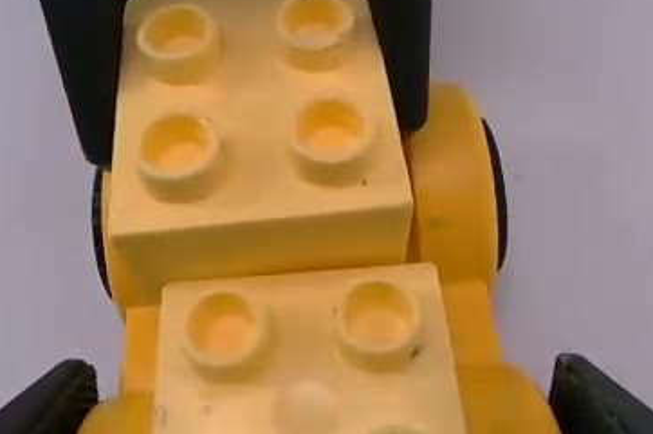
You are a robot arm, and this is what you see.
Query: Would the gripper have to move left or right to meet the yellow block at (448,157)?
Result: right
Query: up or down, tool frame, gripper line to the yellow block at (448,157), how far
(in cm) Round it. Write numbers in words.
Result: three centimetres up
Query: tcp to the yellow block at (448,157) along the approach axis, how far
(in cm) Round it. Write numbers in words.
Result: two centimetres
